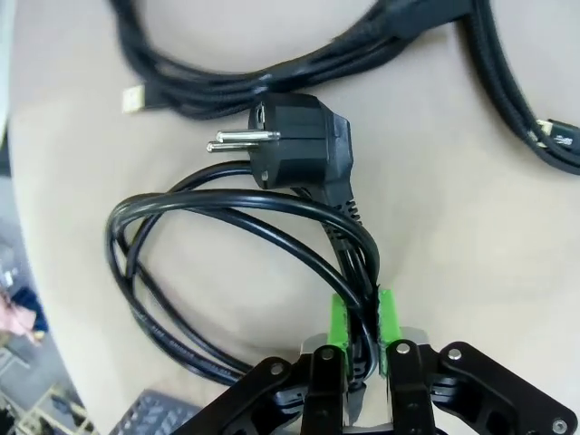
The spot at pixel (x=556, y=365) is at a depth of 16.9 cm.
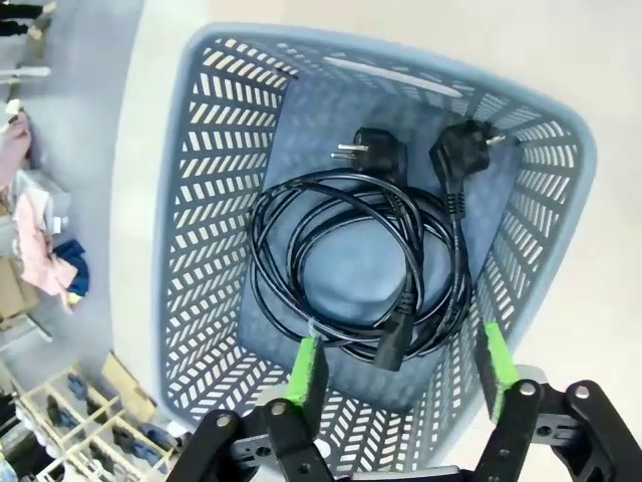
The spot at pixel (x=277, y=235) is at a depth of 32.7 cm.
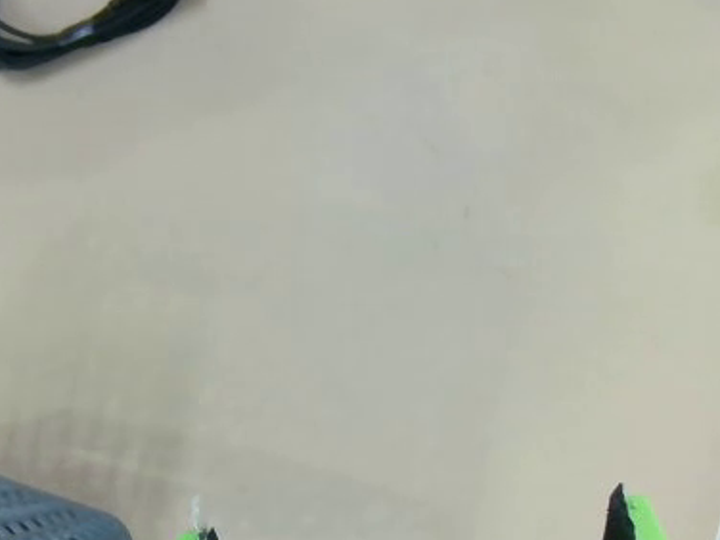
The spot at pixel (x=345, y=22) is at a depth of 36.2 cm.
